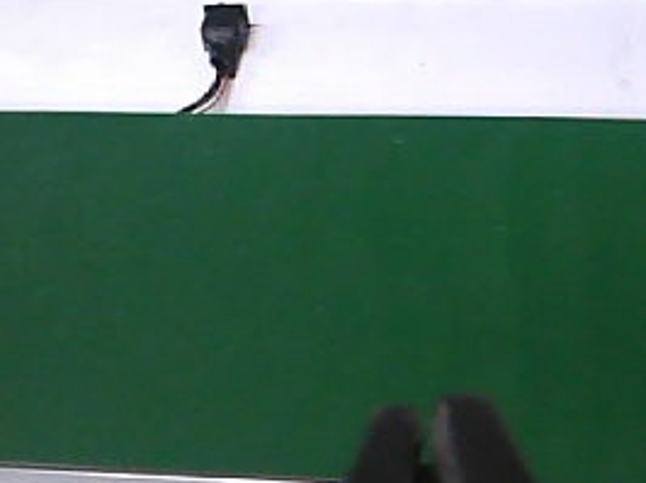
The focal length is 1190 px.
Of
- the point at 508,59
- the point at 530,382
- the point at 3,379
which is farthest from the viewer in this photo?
the point at 508,59

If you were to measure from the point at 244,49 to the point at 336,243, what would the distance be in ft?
0.67

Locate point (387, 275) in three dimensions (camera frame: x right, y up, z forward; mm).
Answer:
(21, -11, 396)

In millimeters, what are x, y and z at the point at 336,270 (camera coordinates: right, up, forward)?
(5, -10, 401)

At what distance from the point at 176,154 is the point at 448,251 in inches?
4.44

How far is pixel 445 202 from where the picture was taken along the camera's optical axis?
0.41m

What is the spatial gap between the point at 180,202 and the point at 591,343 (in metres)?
0.15

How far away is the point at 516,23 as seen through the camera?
22.27 inches

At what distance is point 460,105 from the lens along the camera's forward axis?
538 millimetres

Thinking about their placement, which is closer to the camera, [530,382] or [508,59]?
[530,382]

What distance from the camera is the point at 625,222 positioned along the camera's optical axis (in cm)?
39.4

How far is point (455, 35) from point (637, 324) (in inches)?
9.29

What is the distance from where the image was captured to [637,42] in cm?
54.5

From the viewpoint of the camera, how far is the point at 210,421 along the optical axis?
0.37 meters

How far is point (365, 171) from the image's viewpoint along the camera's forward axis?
42.5cm

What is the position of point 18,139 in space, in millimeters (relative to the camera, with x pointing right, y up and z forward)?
(-115, 39, 465)

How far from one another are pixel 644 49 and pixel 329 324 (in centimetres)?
24.2

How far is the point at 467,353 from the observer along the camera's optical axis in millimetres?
373

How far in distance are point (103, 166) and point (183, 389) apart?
10.6cm

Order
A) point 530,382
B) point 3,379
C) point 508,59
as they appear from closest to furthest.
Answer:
point 530,382, point 3,379, point 508,59

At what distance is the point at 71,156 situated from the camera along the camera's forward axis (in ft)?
1.49
